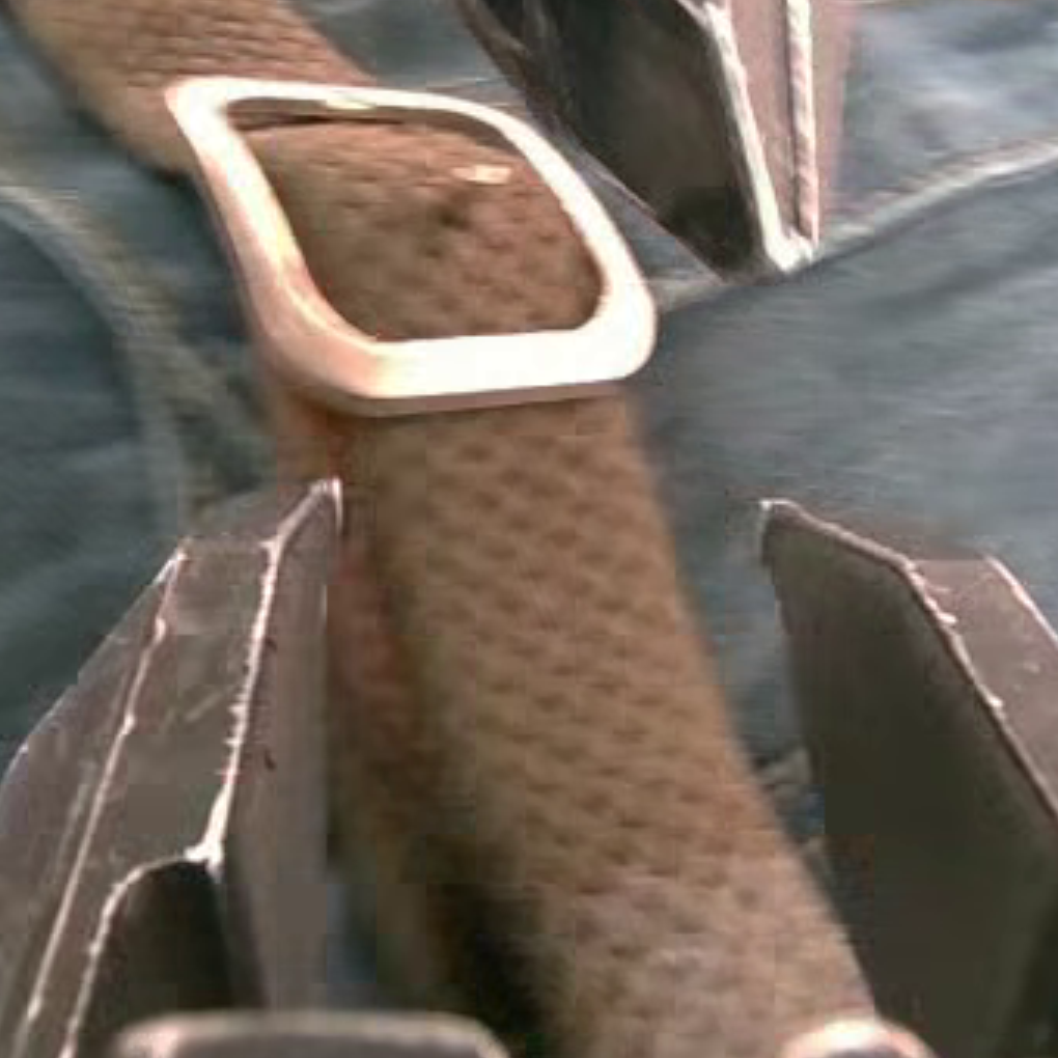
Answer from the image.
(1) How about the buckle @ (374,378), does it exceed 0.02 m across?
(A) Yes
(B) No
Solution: (A)
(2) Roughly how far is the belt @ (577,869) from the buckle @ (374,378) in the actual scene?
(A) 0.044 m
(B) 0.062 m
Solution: (A)
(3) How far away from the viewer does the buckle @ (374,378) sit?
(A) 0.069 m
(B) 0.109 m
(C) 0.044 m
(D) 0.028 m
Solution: (B)
